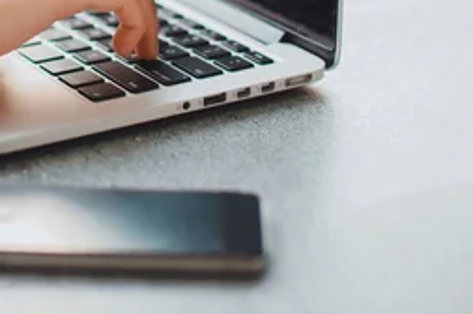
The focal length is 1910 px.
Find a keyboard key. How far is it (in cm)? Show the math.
Pixel: (126, 77)
Endpoints: (98, 66), (154, 88)
Apparent span = √((154 − 98)² + (88 − 66)²) = 60 px
Actual span ≈ 2.9 cm
Depth = focal length × actual span ÷ apparent span = 1910 × 2.9 ÷ 60 = 92.3 cm
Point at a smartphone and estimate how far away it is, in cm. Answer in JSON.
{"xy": [118, 230], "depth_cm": 79.2}
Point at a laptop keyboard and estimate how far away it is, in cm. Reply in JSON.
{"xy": [92, 38], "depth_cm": 98.1}
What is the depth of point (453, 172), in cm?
85.8
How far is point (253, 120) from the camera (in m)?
0.907
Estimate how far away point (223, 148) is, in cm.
88.0
